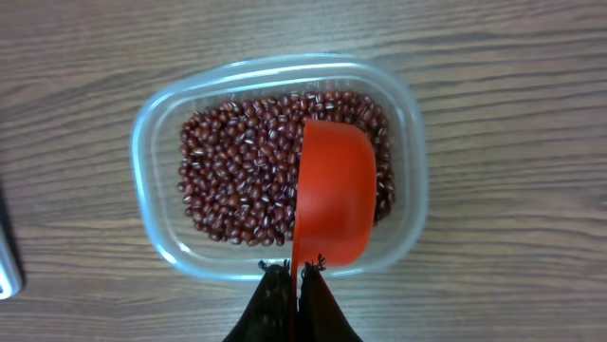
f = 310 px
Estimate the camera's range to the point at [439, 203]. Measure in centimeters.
Approximately 22.7 centimeters.

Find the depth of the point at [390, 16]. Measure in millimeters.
Roughly 211 millimeters.

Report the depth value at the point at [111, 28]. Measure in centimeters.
Its depth is about 23.5 centimeters.

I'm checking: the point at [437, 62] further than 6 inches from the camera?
Yes

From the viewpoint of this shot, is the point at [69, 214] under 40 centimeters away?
Yes

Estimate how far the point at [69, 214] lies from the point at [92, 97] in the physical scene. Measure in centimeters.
Roughly 10.4 centimeters.

